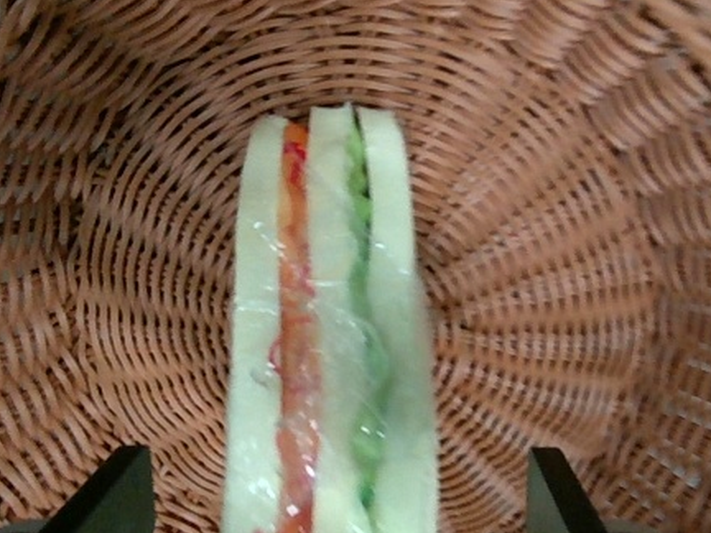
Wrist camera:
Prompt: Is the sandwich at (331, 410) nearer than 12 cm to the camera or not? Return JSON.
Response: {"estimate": false}

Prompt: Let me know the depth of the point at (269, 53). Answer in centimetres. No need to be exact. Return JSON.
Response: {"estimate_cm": 21}

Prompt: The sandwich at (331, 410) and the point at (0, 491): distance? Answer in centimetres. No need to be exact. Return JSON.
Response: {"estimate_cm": 15}

